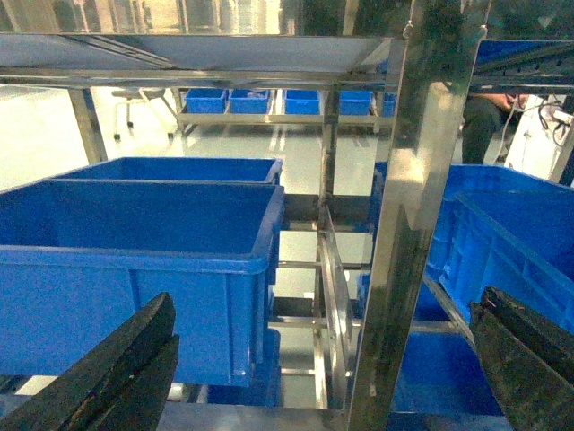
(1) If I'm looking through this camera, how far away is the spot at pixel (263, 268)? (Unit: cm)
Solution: 35.7 cm
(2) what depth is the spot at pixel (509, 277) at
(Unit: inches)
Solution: 16.8 in
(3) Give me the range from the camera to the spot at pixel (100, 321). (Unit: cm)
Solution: 39.7 cm
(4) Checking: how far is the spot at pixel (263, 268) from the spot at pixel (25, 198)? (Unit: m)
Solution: 0.531 m
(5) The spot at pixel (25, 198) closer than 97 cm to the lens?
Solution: yes
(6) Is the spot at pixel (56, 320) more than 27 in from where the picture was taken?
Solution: no
